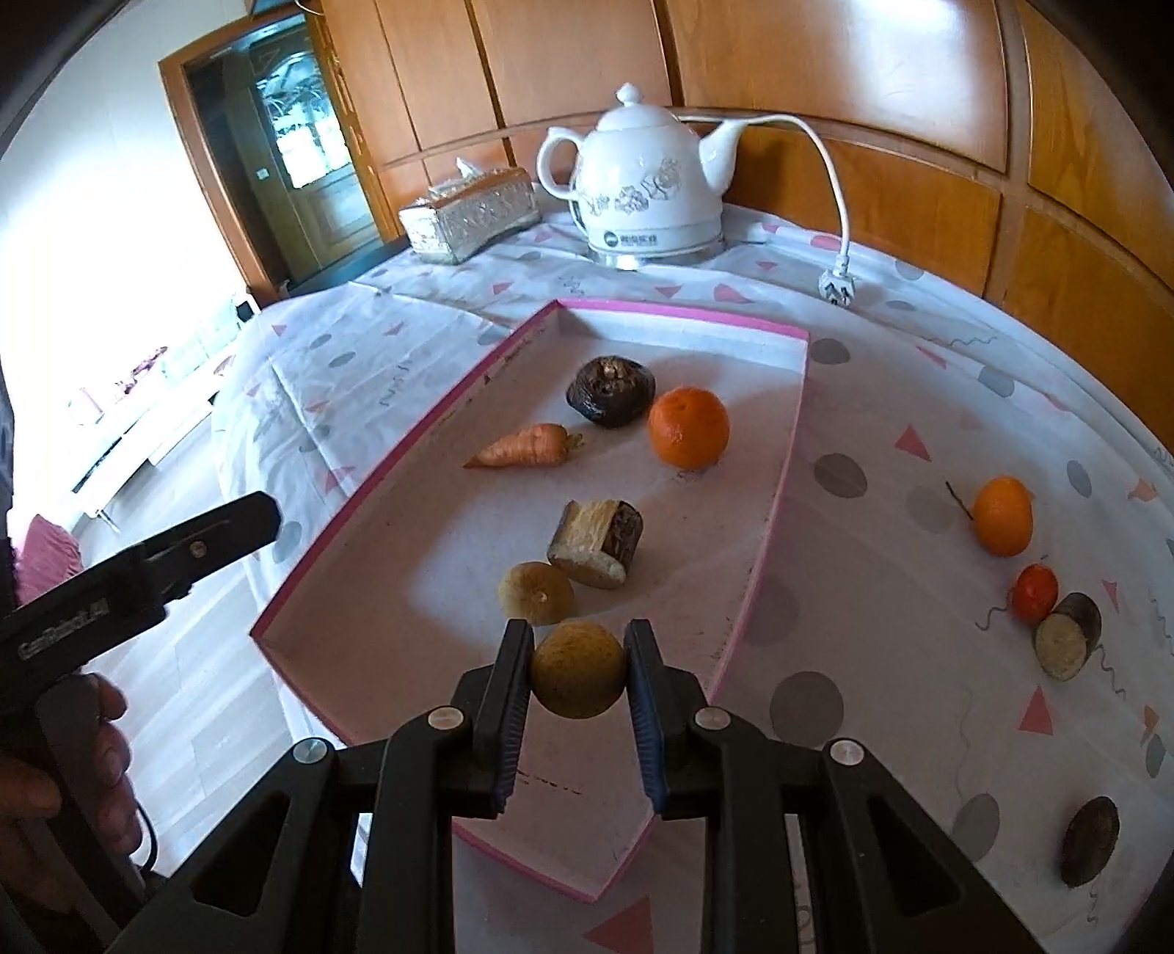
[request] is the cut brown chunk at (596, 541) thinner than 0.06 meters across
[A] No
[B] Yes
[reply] [B] Yes
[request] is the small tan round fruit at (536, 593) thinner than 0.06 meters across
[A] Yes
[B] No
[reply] [A] Yes
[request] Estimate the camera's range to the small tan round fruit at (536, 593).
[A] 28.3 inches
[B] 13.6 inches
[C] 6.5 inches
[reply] [C] 6.5 inches
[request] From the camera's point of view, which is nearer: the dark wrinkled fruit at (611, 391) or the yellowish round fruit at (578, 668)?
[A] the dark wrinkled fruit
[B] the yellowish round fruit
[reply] [B] the yellowish round fruit
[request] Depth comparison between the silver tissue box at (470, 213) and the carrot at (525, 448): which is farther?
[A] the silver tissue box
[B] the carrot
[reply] [A] the silver tissue box
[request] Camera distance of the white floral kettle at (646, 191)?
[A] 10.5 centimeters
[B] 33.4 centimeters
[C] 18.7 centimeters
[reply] [B] 33.4 centimeters
